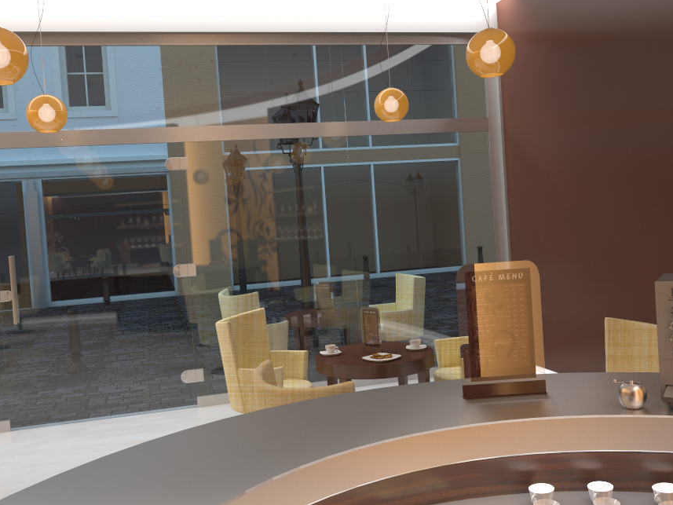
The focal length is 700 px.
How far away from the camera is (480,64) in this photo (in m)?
4.19

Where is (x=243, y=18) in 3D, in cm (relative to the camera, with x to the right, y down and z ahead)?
(-88, -220, 650)

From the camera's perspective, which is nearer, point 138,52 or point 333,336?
point 138,52

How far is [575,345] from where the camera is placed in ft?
20.7

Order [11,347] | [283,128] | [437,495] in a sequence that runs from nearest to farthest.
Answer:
[437,495], [11,347], [283,128]

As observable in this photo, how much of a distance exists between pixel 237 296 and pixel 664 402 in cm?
509

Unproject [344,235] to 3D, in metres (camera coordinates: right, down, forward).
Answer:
(0.08, -0.17, 6.91)

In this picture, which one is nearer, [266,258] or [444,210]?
[266,258]

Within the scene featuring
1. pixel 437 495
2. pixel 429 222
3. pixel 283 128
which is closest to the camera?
pixel 437 495

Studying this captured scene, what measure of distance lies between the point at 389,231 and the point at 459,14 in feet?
7.62

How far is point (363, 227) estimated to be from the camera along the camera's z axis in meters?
6.96

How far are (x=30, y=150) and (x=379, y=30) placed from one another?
348 cm

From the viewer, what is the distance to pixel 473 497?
210 centimetres

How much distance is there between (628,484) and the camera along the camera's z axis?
208 centimetres

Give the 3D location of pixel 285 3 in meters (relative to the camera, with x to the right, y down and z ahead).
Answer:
(-0.49, -2.38, 6.60)

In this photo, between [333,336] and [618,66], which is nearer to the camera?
[618,66]

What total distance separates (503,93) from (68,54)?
425 centimetres

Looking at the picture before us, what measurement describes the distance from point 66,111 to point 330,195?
8.53 feet

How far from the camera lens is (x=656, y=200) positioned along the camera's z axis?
5.08 meters

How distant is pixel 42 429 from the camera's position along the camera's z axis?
6.14 metres

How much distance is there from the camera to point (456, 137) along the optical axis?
7.20 meters

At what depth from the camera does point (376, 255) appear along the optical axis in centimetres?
700

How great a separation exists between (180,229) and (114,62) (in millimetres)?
1634
